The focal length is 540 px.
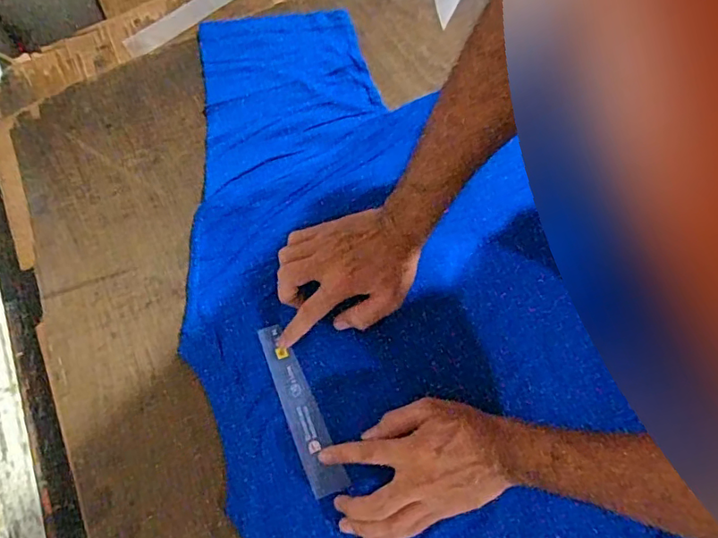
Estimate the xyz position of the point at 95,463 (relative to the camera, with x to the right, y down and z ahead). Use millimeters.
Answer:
(-241, 178, 481)

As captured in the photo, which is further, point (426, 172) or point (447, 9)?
point (447, 9)

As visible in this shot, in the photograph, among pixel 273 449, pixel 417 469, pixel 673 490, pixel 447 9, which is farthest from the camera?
pixel 447 9

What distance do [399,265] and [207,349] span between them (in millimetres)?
203

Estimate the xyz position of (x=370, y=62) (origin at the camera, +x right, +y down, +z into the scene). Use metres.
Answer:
(0.013, -0.239, 0.622)

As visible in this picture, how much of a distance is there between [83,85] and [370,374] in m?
0.452

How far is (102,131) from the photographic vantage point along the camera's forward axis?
580mm

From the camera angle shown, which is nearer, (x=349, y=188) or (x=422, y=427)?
(x=422, y=427)

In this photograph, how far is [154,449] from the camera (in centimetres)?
49.1

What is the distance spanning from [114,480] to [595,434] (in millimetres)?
413

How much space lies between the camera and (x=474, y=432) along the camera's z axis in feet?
1.497

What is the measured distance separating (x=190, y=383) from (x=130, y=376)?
5.7cm

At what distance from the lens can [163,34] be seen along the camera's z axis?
0.611m

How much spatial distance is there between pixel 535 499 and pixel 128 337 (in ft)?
1.340

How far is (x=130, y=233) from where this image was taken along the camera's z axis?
54.9 centimetres

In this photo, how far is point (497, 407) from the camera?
0.512m

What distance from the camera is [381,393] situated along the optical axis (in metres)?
0.518

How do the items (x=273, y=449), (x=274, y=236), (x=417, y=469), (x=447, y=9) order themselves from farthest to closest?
(x=447, y=9), (x=274, y=236), (x=273, y=449), (x=417, y=469)

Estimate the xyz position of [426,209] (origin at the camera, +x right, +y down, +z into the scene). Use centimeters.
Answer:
(6.1, -5.4, 49.2)

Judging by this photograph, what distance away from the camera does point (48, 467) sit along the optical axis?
1.746ft

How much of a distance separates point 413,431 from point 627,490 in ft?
0.538

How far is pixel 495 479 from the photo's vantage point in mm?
463
